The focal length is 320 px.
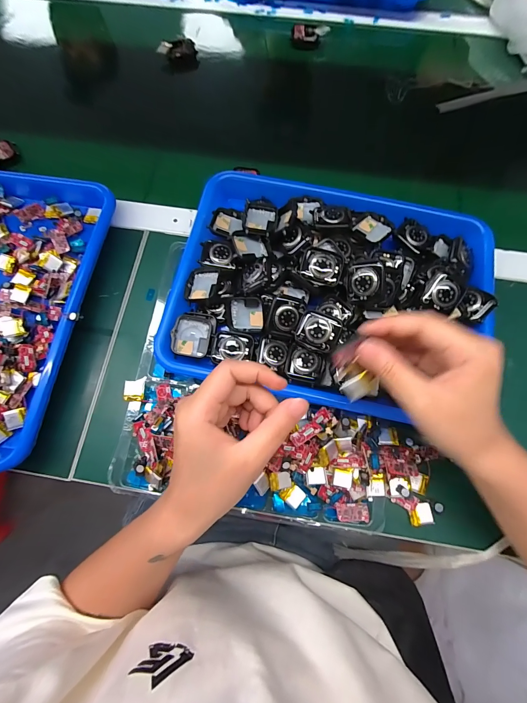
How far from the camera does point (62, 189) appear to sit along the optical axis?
1.309 feet

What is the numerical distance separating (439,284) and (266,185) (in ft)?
0.73

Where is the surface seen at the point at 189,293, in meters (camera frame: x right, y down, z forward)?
(-0.077, -0.061, 0.330)

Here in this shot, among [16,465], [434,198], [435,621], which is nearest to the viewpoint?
[16,465]

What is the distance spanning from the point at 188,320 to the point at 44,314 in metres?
0.17

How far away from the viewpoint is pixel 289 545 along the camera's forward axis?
1.450 ft

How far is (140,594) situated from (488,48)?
33.87 inches

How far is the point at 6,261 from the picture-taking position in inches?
14.50

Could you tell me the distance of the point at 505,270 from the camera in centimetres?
42.7

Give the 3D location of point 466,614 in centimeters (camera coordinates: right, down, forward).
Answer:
(35.8, 46.3, 55.1)

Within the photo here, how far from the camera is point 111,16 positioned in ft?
3.73

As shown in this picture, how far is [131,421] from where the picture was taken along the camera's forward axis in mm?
320

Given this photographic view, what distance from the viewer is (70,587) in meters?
0.28

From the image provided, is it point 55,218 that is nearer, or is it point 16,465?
point 16,465

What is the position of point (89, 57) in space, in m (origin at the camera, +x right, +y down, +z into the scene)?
(-0.617, -1.045, 1.127)

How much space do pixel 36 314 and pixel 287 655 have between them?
396 mm

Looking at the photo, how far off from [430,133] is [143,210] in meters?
1.03

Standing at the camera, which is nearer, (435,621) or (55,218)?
(55,218)

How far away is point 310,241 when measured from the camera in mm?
330

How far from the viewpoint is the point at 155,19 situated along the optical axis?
1.24m

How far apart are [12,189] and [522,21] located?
0.76m

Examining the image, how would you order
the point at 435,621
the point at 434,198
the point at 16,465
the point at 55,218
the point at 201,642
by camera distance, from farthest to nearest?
the point at 434,198, the point at 435,621, the point at 55,218, the point at 16,465, the point at 201,642

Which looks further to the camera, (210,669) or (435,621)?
(435,621)
